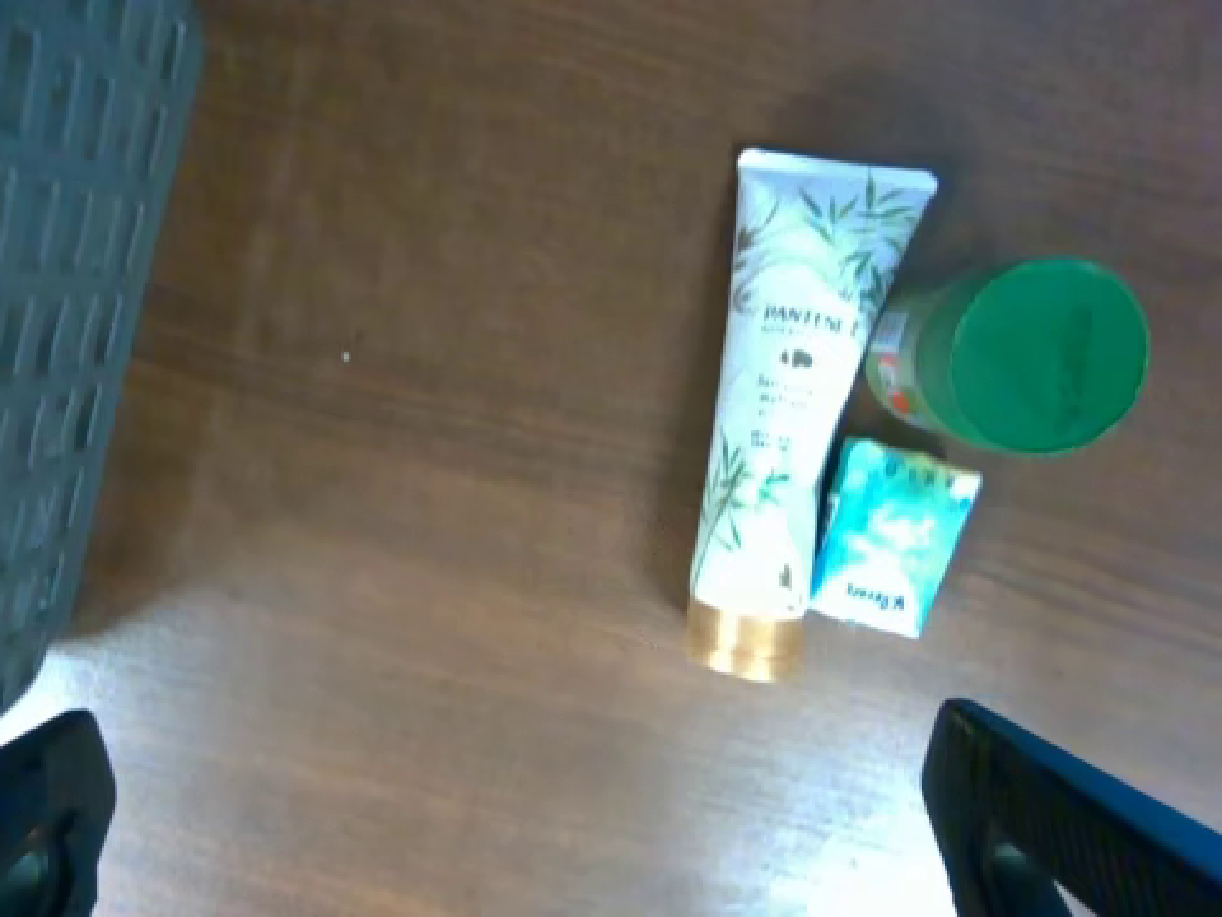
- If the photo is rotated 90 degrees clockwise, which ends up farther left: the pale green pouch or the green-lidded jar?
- the pale green pouch
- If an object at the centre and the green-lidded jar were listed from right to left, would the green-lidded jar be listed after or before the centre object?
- before
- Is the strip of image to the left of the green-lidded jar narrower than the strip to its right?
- no
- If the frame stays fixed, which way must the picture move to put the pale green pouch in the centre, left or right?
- left
